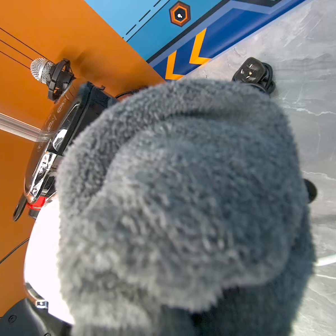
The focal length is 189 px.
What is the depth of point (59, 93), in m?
0.445
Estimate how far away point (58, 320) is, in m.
0.188
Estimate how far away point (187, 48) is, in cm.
45.6
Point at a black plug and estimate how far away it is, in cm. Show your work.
Position in the image: (253, 70)
Opposite edges: (239, 67), (273, 80)
Size in the image = √((273 − 239)² + (80 − 67)²) = 36 px
Physical size ≈ 6.0 cm
Distance = focal length × physical size / size in the image = 189 × 6.0 / 36 = 31.5 cm
